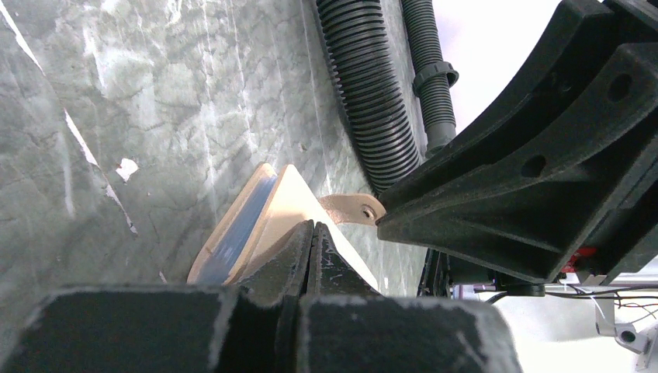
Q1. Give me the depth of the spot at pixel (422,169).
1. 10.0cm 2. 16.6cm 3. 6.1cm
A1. 2

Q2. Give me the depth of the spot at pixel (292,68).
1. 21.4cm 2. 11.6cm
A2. 1

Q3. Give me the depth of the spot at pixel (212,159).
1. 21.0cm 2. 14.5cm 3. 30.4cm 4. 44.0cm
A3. 2

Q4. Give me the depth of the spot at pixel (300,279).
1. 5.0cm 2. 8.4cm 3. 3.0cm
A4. 2

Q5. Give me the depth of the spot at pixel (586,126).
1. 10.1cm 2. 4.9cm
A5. 1

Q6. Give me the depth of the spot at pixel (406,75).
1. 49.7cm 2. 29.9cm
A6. 1

